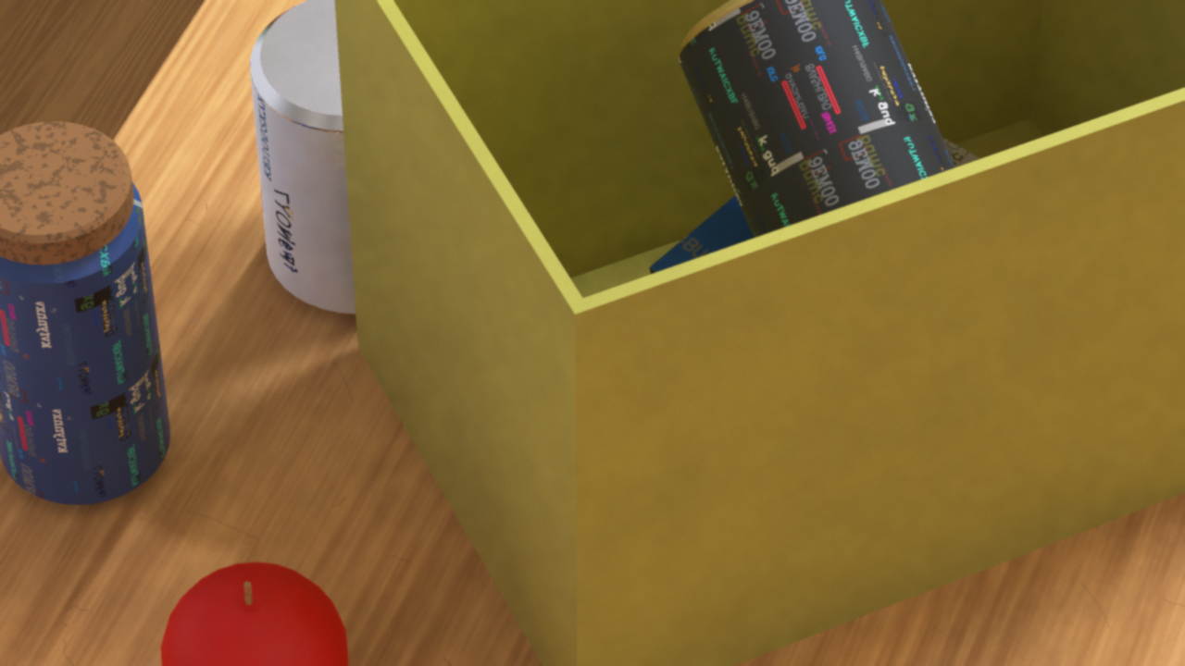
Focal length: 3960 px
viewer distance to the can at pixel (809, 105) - 1.35 m
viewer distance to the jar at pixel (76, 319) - 1.40 m
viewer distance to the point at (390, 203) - 1.42 m
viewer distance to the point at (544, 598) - 1.40 m
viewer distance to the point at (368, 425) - 1.51 m
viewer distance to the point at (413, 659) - 1.43 m
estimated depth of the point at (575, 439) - 1.29 m
